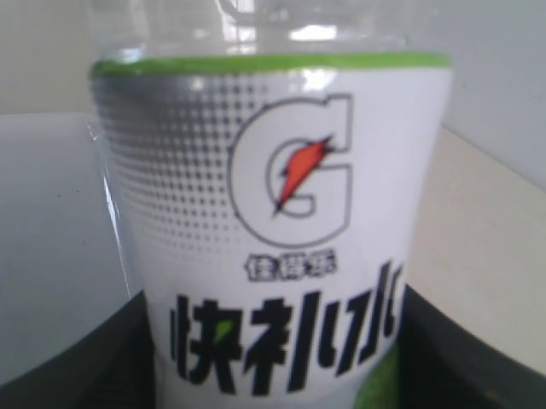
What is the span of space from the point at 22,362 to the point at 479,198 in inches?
12.45

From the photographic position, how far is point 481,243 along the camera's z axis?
0.289 m

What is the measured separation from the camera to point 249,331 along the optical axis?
6.3 cm

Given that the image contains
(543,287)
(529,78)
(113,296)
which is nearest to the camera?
(113,296)

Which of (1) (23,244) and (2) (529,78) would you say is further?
(2) (529,78)

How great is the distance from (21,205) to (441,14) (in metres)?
0.369

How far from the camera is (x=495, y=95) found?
0.364 m

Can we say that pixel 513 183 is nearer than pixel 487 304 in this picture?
No

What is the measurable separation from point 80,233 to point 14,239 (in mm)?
31

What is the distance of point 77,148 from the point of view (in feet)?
0.956

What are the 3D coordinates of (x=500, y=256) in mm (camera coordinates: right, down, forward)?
(151, 45, 280)

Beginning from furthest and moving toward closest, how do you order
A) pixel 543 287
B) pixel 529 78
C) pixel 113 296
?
1. pixel 529 78
2. pixel 543 287
3. pixel 113 296

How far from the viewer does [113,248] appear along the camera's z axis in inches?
8.92

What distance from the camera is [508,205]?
0.333 metres

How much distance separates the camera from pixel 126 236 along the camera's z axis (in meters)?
0.235

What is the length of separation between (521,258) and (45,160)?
0.320 metres

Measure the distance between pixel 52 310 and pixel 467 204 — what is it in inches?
11.31

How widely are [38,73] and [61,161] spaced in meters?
0.143

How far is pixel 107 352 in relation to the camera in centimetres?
6.7

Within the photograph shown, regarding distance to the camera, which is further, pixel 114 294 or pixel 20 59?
pixel 20 59

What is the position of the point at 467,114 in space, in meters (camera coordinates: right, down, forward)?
(0.181, -0.068, 0.391)

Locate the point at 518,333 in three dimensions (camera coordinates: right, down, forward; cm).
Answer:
(13.3, 7.9, 22.9)

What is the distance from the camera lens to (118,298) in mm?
202
